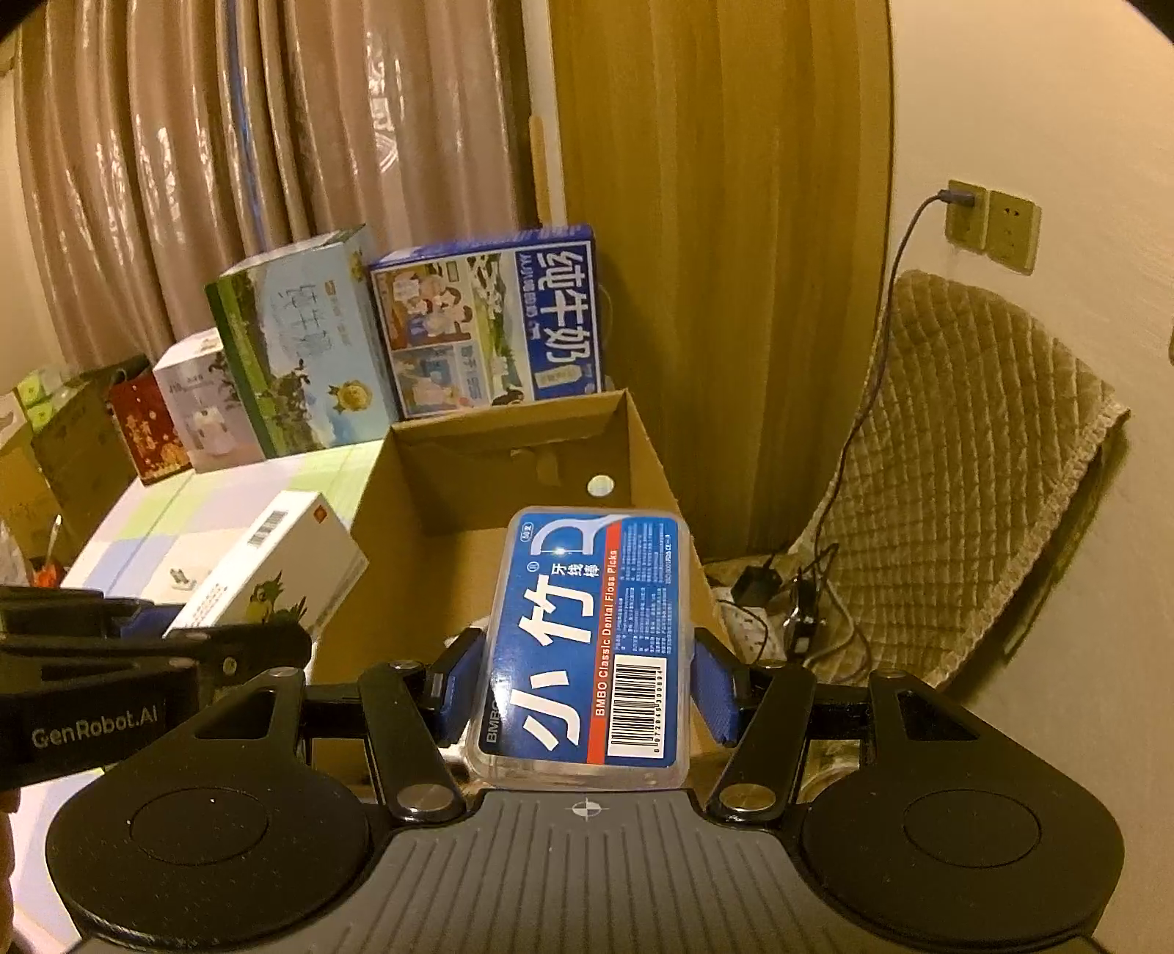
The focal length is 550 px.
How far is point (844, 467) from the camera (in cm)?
80.5
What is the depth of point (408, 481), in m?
0.481
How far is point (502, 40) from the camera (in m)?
1.012
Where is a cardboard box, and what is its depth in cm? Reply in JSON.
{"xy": [295, 310], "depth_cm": 55.8}
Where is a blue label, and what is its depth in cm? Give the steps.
Location: (585, 650)
Opposite edges: (497, 632), (677, 643)
Size in the image = sqrt((677 - 497)^2 + (643 - 632)^2) = 180 px
Real size: about 4.2 cm
Depth = focal length * real size / size in the image = 550 * 4.2 / 180 = 12.8 cm
